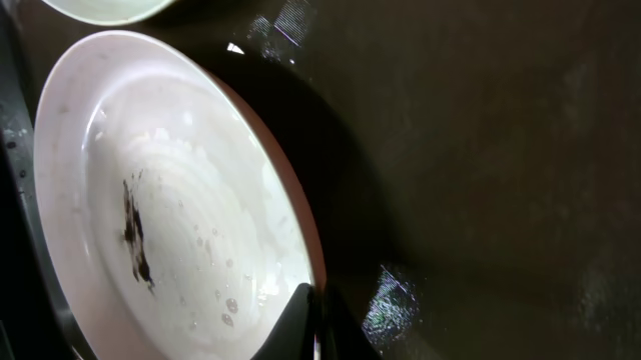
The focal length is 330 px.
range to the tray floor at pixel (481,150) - 0.086 metres
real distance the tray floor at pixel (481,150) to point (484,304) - 0.045 metres
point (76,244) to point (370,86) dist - 0.186 metres
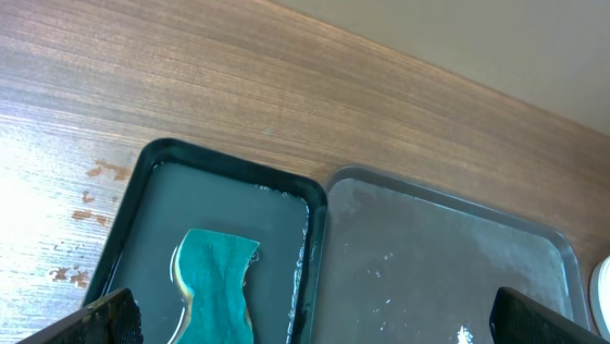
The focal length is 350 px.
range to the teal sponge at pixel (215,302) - 0.303 metres
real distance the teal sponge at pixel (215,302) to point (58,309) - 0.128 metres
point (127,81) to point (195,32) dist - 0.110 metres
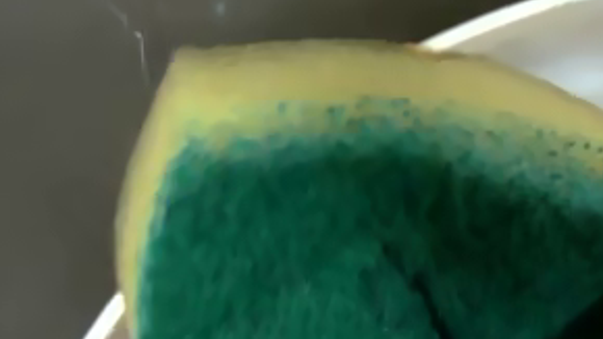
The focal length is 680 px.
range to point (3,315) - 0.098 metres
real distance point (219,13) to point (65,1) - 0.018 metres
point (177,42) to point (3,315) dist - 0.043 metres
